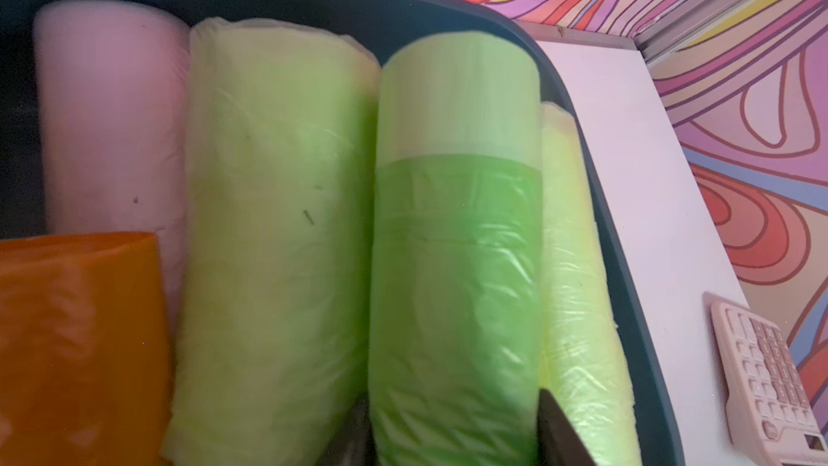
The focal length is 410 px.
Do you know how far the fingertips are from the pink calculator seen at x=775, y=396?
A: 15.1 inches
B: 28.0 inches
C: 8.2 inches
A
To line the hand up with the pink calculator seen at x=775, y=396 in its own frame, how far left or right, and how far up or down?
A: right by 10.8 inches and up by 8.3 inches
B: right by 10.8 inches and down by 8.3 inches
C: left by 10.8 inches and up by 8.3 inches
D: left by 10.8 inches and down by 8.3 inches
B
